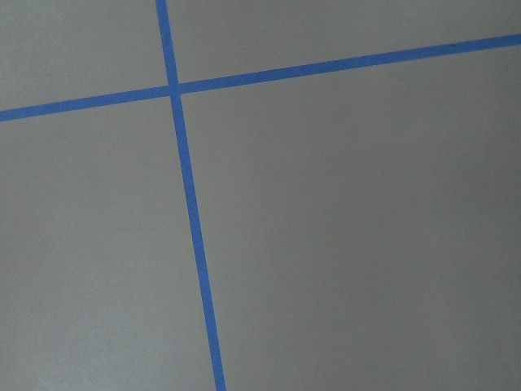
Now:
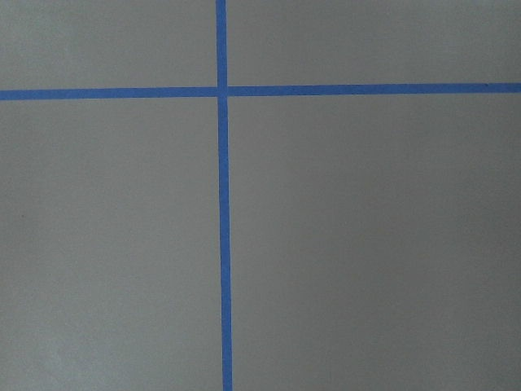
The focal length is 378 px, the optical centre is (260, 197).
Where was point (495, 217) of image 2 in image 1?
[478, 184]
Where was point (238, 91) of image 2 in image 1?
[191, 87]
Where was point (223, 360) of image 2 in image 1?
[213, 365]
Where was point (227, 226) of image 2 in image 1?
[198, 229]
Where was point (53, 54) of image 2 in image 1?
out of view
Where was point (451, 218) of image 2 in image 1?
[431, 192]
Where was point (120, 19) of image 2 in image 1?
[57, 27]
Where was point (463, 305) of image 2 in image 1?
[454, 281]
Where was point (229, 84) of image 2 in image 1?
[180, 81]
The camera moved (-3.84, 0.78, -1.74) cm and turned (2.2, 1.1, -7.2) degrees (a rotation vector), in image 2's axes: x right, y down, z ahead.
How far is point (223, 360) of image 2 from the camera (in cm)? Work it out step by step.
Match in image 1: (213, 365)
Lens distortion: small
Corrected for the turn = (213, 365) rotated by (-2.2, -1.1, 7.2) degrees = (183, 375)
Parallax in x = 183 - 223 = -40 px
Pixels from centre = 183 - 260 = -77 px
Depth = (focal length * move right - pixels from centre * move ahead) / parallax = (378 * (-3.84) - (-77) * (-1.74)) / (-40) = (-1451.52 - 133.98) / (-40) = -1585.5 / (-40) = 39.6 cm
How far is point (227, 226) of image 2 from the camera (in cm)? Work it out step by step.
Match in image 1: (198, 229)
Lens distortion: small
Corrected for the turn = (198, 229) rotated by (-2.2, -1.1, 7.2) degrees = (186, 235)
Parallax in x = 186 - 227 = -41 px
Pixels from centre = 186 - 260 = -74 px
Depth = (focal length * move right - pixels from centre * move ahead) / parallax = (378 * (-3.84) - (-74) * (-1.74)) / (-41) = (-1451.52 - 128.76) / (-41) = -1580.28 / (-41) = 38.5 cm
